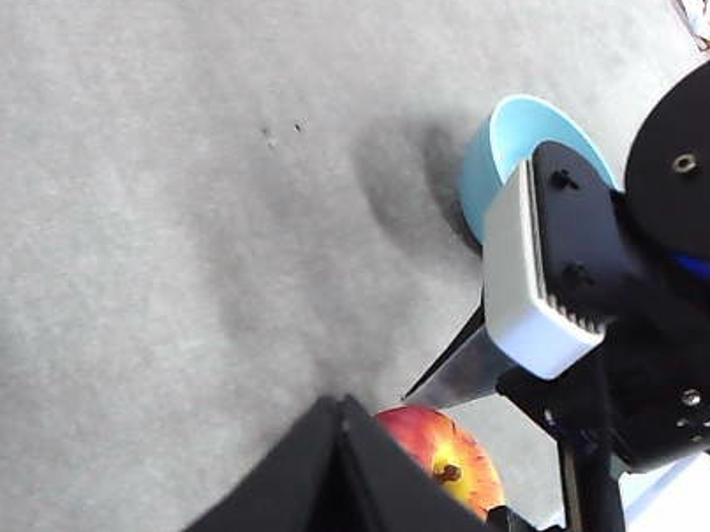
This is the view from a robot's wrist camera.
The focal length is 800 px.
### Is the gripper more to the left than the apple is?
Yep.

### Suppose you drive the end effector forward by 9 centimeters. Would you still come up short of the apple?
Yep.

